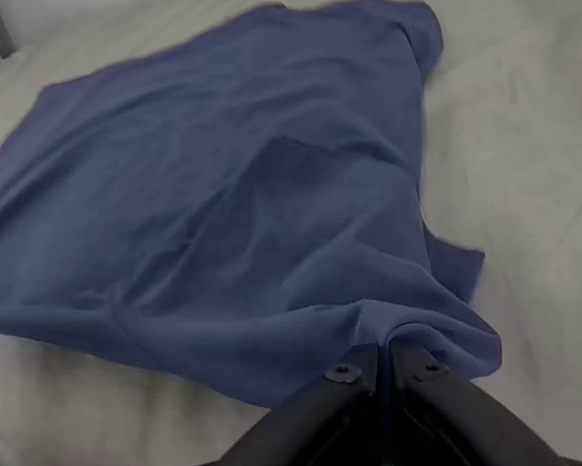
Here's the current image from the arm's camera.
What's the front-to-back distance from the spot at (572, 285) to the spot at (314, 173), relative to the camera in inches? Answer in a sentence. Measured from the camera, the spot at (314, 173) sits behind the spot at (572, 285) by 3 inches.
How far off is the spot at (265, 55) from whoever took this picture in inches? Answer in a sentence. Relative to the camera, the spot at (265, 55) sits at a depth of 15 inches.
Under 20 inches from the camera, the spot at (386, 73)? True or false? True.
From this vantage point, how far off is the spot at (563, 140) in inches? Answer in a sentence. The camera depth at the spot at (563, 140) is 9 inches.
please estimate depth for the spot at (77, 19)
Give it in inches. Answer in a sentence. Seen from the camera, the spot at (77, 19) lies at a depth of 48 inches.
How far off is the spot at (77, 19) from the spot at (572, 285) in inches? Answer in a sentence. The estimated distance from the spot at (77, 19) to the spot at (572, 285) is 65 inches.
